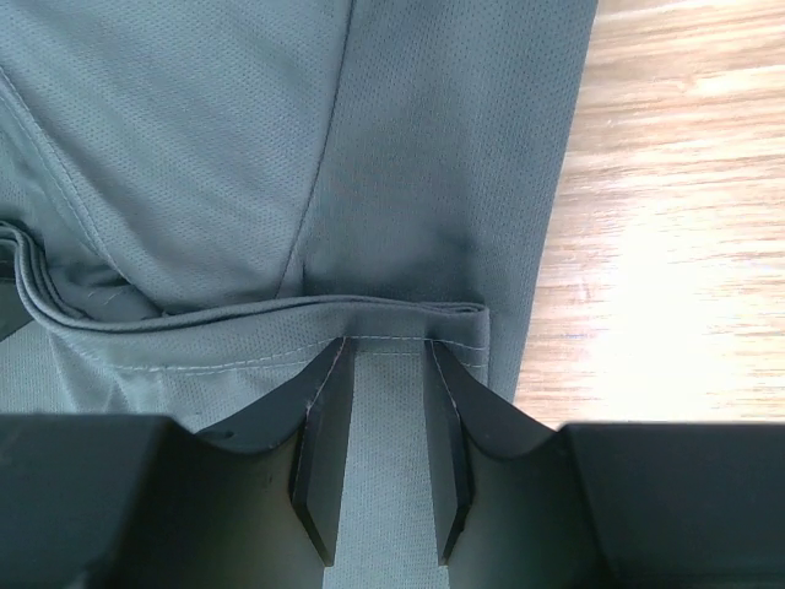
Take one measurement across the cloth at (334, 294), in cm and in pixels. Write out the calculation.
Real span ≈ 16.7 cm
Endpoints: (19, 294), (531, 294)
Span in pixels = 531 - 19 = 512 px
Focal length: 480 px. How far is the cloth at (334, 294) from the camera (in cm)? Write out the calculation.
Distance = focal length · real span / span in pixels = 480 · 16.7 / 512 = 15.7 cm
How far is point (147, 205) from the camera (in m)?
0.151
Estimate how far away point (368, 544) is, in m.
0.187
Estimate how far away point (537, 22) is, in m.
0.117
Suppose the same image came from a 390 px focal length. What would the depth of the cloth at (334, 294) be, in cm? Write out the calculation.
Distance = focal length · real span / span in pixels = 390 · 16.7 / 512 = 12.7 cm
